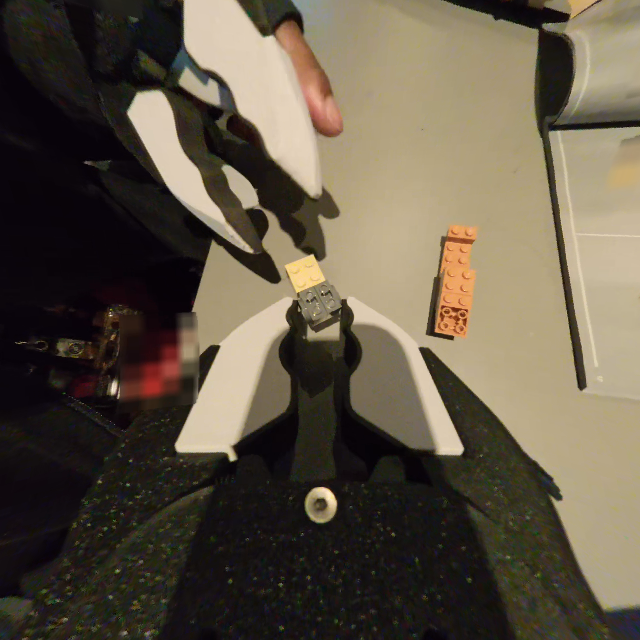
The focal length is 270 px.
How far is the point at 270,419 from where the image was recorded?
6.9 cm

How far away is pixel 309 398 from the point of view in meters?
0.163

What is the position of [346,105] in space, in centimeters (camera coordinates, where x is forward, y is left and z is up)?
(24.1, -2.4, 19.2)

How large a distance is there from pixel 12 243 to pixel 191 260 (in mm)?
116

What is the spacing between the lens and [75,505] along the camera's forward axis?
175mm

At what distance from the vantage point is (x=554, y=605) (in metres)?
0.040

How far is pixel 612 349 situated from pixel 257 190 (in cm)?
25.5

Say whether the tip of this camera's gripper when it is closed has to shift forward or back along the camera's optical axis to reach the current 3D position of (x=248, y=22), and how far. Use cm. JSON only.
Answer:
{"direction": "back", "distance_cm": 4.5}

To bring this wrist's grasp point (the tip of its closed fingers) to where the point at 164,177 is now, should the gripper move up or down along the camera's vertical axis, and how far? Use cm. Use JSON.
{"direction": "up", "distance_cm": 6.3}

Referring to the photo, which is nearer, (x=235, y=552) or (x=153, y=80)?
(x=235, y=552)

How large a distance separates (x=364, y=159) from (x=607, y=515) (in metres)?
0.258

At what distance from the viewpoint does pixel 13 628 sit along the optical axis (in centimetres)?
18.4

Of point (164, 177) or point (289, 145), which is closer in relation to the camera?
point (289, 145)

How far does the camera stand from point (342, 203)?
0.677 feet

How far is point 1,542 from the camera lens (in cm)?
14.4

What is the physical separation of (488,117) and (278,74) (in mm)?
195

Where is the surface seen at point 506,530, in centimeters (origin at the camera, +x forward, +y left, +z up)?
(5.0, -3.5, -3.9)

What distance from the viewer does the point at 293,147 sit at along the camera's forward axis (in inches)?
4.28

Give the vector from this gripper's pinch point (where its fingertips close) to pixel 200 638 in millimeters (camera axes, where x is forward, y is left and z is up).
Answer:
(-108, 16, -53)

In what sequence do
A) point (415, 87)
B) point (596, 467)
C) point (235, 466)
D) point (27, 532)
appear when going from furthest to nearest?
point (415, 87)
point (27, 532)
point (596, 467)
point (235, 466)

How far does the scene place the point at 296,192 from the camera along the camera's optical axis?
217 mm

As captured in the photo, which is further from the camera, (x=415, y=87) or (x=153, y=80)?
(x=415, y=87)

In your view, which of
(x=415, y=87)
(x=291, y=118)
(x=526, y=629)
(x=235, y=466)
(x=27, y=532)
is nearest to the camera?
(x=526, y=629)

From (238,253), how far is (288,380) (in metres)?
0.154

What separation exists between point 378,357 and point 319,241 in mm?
132

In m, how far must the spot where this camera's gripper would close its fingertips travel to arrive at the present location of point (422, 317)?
0.069

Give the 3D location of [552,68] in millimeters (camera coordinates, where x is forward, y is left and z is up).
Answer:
(216, -187, 203)
